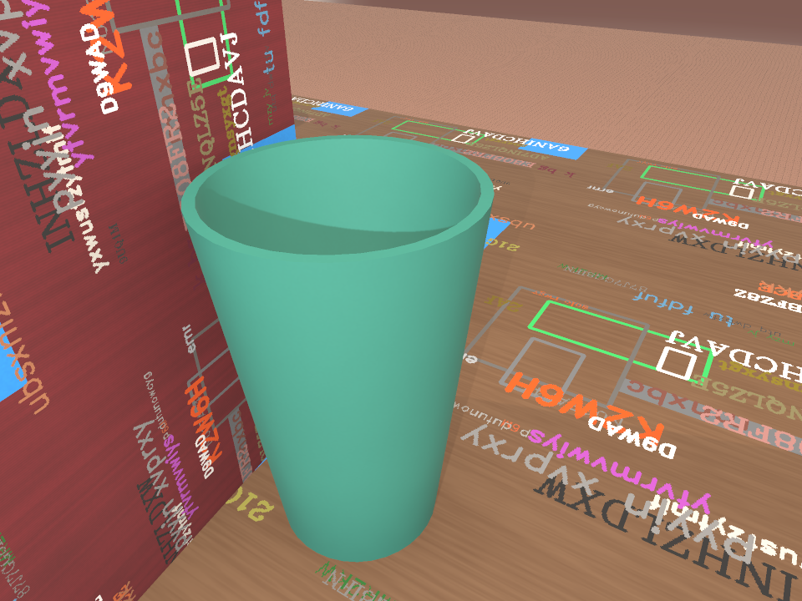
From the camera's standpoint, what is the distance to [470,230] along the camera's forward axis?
12.7cm

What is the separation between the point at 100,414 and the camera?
0.479ft

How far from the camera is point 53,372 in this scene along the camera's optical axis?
13.2cm

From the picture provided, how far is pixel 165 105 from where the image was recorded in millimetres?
140

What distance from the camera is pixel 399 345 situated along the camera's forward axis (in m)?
0.132

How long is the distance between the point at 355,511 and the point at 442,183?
0.306 feet

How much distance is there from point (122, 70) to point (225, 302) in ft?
0.174

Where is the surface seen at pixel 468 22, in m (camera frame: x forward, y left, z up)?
(4.510, -0.498, 2.055)

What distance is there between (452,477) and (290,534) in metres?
0.058

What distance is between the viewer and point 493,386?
25.1cm

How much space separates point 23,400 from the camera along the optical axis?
0.416 feet

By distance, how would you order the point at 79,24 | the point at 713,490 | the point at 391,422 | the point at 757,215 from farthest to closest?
the point at 757,215
the point at 713,490
the point at 391,422
the point at 79,24

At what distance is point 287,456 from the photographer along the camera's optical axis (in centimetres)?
16.0

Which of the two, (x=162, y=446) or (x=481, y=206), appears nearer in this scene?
(x=481, y=206)

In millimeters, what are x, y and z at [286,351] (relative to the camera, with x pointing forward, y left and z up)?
(131, 25, -11)

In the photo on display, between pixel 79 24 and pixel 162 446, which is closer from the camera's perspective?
pixel 79 24

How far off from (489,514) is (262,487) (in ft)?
0.253
